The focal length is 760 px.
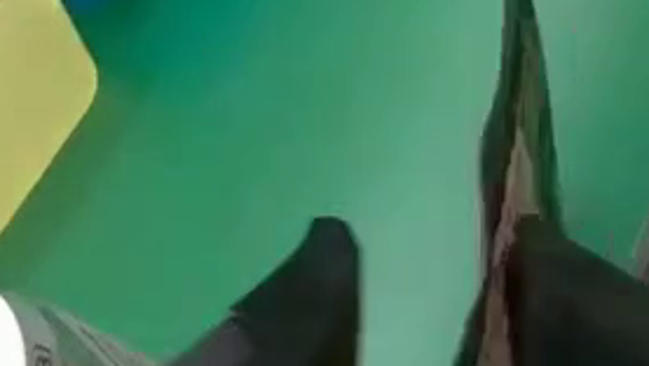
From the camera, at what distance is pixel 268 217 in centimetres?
26.0

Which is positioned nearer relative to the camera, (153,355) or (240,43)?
(153,355)

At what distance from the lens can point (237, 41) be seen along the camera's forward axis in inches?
11.50

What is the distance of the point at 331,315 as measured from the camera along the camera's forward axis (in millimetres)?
76

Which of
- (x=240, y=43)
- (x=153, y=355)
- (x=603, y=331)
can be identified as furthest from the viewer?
(x=240, y=43)

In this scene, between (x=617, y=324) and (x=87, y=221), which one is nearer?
(x=617, y=324)

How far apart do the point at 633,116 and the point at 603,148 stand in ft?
0.052

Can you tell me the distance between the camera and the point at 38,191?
282mm

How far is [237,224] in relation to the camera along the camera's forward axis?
0.856 ft

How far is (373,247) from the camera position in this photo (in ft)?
0.811

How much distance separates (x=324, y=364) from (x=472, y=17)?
0.736 feet

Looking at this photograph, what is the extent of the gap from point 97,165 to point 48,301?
0.167ft

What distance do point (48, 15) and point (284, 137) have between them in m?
0.088

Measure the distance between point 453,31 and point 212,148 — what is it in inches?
3.82

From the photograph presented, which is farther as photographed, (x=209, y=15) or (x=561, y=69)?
(x=209, y=15)

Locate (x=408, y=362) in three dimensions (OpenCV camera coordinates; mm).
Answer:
(25, 53, 230)

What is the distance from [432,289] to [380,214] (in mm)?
30

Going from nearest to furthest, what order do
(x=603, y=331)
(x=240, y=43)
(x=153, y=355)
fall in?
(x=603, y=331)
(x=153, y=355)
(x=240, y=43)

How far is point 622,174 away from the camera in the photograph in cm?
23.8

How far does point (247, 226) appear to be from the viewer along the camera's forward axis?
0.852 ft

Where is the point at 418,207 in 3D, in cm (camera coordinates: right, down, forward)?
(3.1, 0.8, 24.9)

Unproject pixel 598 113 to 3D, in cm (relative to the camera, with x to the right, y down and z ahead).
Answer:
(9.1, -2.3, 24.8)

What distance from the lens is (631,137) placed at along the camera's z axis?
24.2 cm
